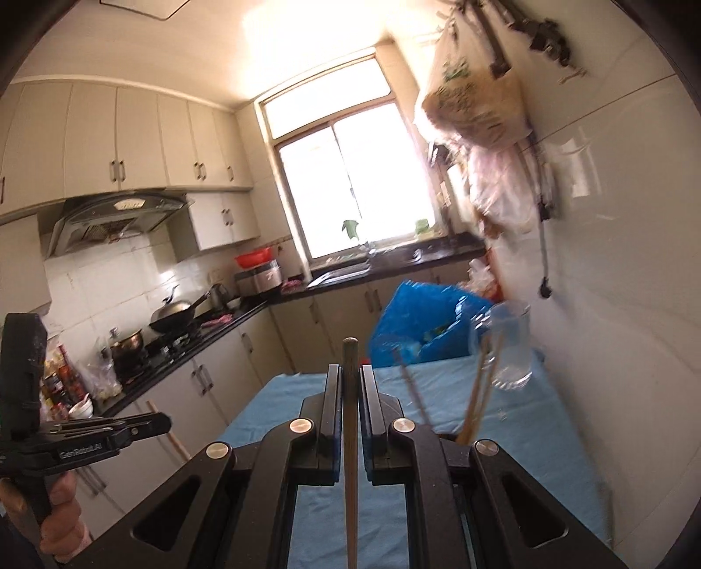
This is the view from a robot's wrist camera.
lens-to-point at [188, 328] distance: 5 ft
spatial distance the cloth located at [525, 437] to the point at [530, 262]: 2 ft
depth margin the point at [129, 376] over the cloth located at [525, 437]: 2 ft
